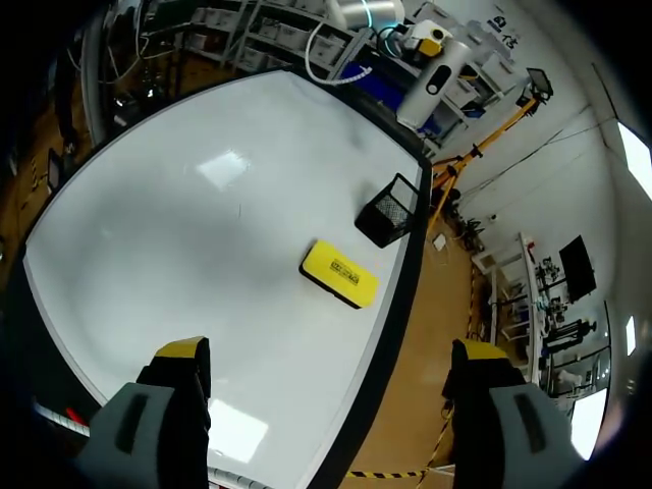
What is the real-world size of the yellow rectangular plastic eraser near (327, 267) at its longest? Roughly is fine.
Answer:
about 11 cm
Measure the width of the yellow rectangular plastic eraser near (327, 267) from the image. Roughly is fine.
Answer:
about 5 cm
